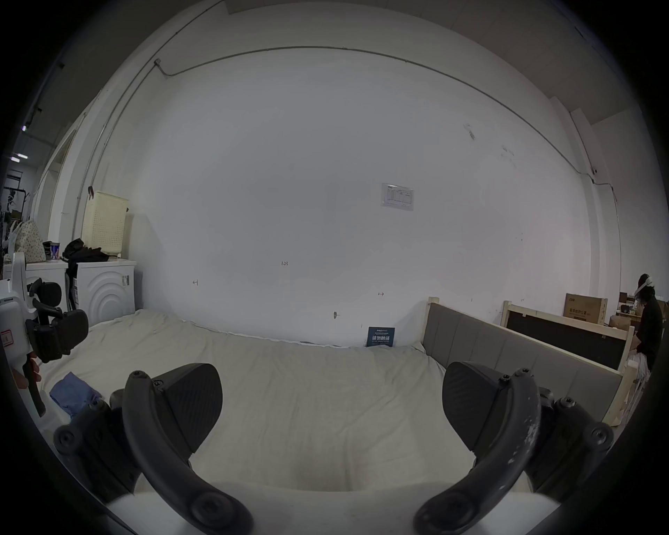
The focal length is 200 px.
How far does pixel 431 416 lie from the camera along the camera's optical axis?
479 mm

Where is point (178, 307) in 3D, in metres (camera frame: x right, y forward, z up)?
(-1.125, 1.125, -0.284)

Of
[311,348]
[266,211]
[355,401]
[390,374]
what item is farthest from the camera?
[266,211]

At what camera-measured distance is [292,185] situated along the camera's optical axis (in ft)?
3.77

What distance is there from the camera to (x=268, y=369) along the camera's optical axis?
29.25 inches

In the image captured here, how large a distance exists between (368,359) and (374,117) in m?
1.61

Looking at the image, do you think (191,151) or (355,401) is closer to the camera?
(355,401)

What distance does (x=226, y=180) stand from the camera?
3.678ft

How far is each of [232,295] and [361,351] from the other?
85.5 cm

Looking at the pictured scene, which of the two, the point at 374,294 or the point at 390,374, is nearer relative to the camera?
the point at 390,374

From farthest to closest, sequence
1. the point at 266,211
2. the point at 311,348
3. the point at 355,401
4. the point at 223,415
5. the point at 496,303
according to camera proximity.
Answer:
the point at 496,303 → the point at 266,211 → the point at 311,348 → the point at 355,401 → the point at 223,415

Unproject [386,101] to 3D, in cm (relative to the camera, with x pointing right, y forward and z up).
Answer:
(41.8, 117.8, 133.2)

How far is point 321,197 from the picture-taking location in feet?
3.82

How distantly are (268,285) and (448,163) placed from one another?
5.108 feet

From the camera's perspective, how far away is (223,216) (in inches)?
44.43

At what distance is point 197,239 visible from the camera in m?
1.12

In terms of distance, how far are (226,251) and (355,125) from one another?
1.24 metres

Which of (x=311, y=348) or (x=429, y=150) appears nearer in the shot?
(x=311, y=348)

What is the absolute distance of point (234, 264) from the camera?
1141 millimetres

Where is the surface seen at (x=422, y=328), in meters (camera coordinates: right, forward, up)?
(0.567, 1.154, -0.392)

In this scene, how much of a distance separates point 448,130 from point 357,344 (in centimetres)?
182.4

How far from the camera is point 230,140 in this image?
3.638 ft

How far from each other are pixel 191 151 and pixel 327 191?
45.27 inches
